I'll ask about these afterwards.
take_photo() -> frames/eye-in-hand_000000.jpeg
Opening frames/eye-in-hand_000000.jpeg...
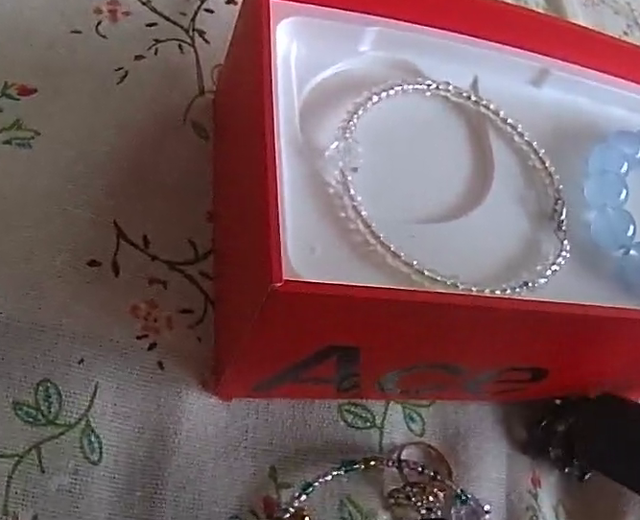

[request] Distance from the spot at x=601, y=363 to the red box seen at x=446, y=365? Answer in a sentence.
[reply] The red box seen at x=446, y=365 and the spot at x=601, y=363 are 4.2 cm apart.
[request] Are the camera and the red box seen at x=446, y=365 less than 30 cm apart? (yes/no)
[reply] Yes.
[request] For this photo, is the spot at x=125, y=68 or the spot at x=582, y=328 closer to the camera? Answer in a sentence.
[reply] Between the spot at x=125, y=68 and the spot at x=582, y=328, the one more in the foreground is the spot at x=582, y=328.
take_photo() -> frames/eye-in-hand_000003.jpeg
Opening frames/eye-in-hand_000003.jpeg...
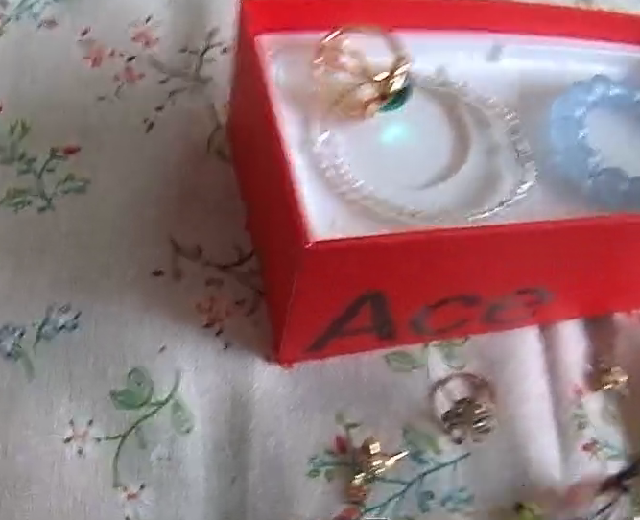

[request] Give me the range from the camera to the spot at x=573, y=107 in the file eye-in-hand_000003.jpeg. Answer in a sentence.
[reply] The spot at x=573, y=107 in the file eye-in-hand_000003.jpeg lies at roughly 21.7 cm from the camera.
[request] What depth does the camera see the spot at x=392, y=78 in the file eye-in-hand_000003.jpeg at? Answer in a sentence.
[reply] The image puts the spot at x=392, y=78 in the file eye-in-hand_000003.jpeg at a depth of 19.7 cm.
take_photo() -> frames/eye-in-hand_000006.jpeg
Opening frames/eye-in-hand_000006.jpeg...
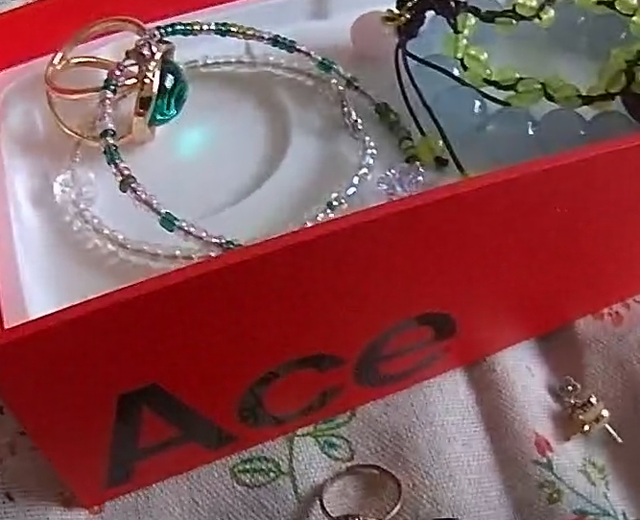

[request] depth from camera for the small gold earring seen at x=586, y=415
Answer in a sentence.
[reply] The distance between the lens and the small gold earring seen at x=586, y=415 is 14.3 cm.
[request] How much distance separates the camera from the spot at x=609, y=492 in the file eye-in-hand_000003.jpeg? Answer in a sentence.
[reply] The estimated depth of the spot at x=609, y=492 in the file eye-in-hand_000003.jpeg from the camera is 18.9 cm.
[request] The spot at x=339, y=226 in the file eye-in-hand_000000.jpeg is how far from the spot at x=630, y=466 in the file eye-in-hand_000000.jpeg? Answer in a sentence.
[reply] Measured in 3D, the distance from the spot at x=630, y=466 in the file eye-in-hand_000000.jpeg to the spot at x=339, y=226 in the file eye-in-hand_000000.jpeg is 8.6 cm.
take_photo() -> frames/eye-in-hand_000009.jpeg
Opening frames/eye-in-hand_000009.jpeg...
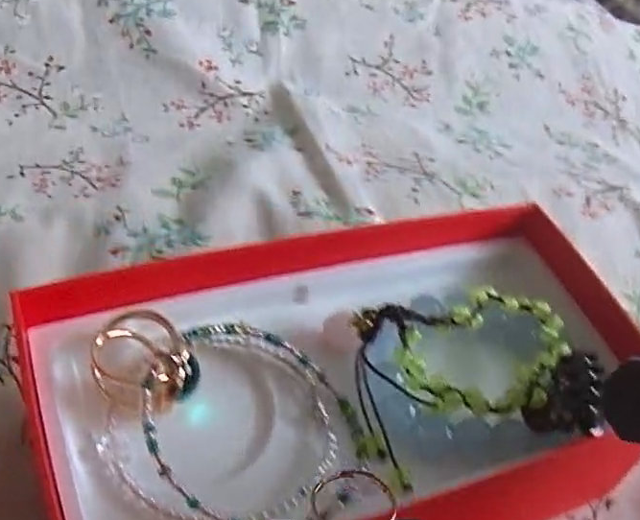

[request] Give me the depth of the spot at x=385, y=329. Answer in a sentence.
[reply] Looking through the camera, the spot at x=385, y=329 is about 20.6 cm away.
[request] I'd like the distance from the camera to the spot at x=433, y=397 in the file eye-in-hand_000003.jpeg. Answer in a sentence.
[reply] From the lens, the spot at x=433, y=397 in the file eye-in-hand_000003.jpeg is about 19.8 cm away.
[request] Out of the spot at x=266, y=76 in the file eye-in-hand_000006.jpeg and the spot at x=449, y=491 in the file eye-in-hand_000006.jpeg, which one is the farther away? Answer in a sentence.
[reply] Out of the spot at x=266, y=76 in the file eye-in-hand_000006.jpeg and the spot at x=449, y=491 in the file eye-in-hand_000006.jpeg, the one further from the camera is the spot at x=266, y=76 in the file eye-in-hand_000006.jpeg.
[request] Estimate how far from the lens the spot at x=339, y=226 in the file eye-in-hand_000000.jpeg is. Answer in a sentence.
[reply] The camera's distance to the spot at x=339, y=226 in the file eye-in-hand_000000.jpeg comes out to 15.4 cm.
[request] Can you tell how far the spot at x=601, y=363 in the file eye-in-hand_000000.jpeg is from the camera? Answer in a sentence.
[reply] From where the picture was taken, the spot at x=601, y=363 in the file eye-in-hand_000000.jpeg is about 16.5 cm away.
